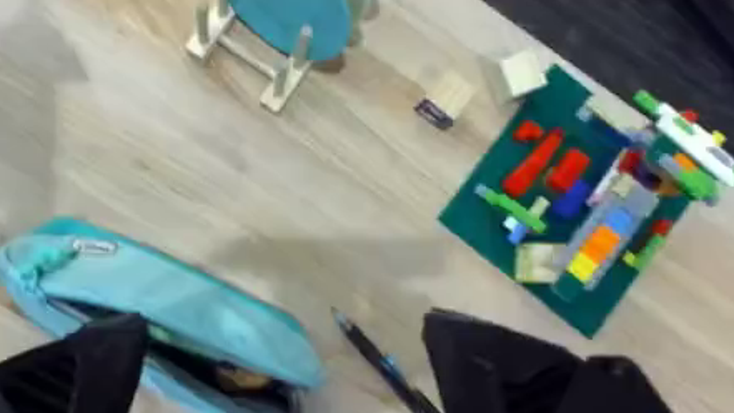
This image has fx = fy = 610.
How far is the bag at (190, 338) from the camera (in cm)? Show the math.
Actual size ~ 22.8 cm
Edges: (3, 247), (304, 394)
Size in pixels = sqrt((304 - 3)**2 + (394 - 247)**2) = 335 px
Depth = focal length * actual size / size in pixels = 610 * 22.8 / 335 = 41.5 cm
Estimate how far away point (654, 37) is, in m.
1.43
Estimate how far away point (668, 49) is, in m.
1.43
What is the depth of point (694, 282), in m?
0.50
